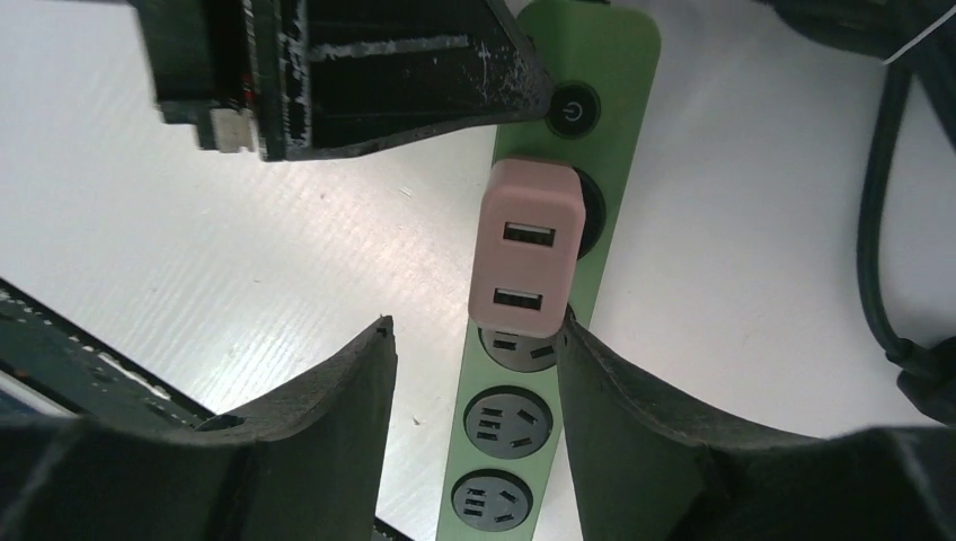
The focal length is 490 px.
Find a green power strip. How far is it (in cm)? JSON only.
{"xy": [595, 40], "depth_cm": 14.3}
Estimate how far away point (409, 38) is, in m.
0.12
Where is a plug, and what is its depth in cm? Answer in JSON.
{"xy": [532, 203], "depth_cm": 11.6}
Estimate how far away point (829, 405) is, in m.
0.22
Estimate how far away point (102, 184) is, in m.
0.20
